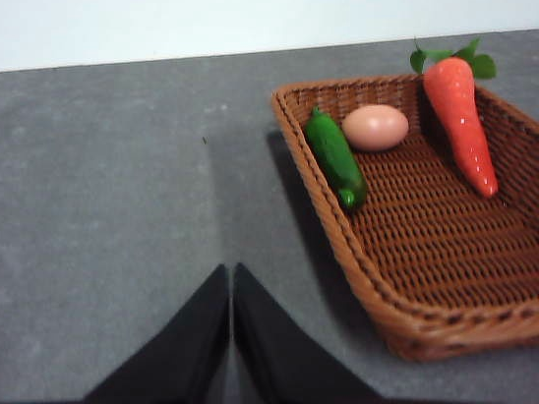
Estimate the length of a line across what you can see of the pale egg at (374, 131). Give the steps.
Physical size ≈ 4.6 cm
Opposite edges: (374, 104), (374, 150)
Size in pixels = 150 − 104 = 46 px
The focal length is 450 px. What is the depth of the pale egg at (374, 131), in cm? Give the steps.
Depth = focal length × physical size ÷ size in pixels = 450 × 4.6 ÷ 46 = 45.0 cm
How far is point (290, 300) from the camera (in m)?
0.31
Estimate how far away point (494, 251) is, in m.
0.33
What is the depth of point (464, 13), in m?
0.76
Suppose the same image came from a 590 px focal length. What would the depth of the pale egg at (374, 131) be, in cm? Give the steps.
Depth = focal length × physical size ÷ size in pixels = 590 × 4.6 ÷ 46 = 59.0 cm
